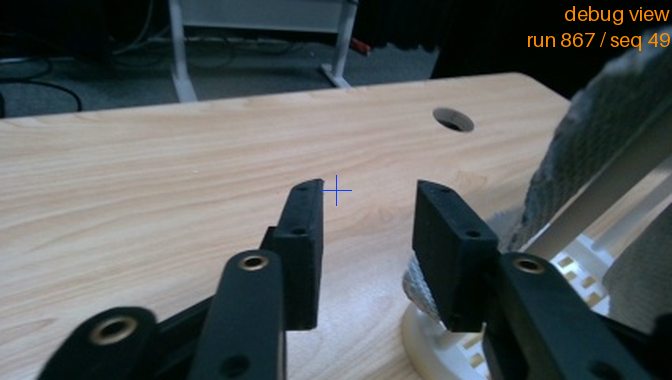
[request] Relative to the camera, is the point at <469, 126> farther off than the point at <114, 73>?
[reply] no
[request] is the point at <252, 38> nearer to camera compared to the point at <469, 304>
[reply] no
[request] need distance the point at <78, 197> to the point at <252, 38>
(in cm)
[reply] 182.7
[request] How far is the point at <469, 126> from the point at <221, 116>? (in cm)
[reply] 26.8
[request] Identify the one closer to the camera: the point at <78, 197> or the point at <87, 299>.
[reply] point at <87, 299>
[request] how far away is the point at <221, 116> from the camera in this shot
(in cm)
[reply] 30.7
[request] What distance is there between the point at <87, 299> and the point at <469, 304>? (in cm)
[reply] 18.8
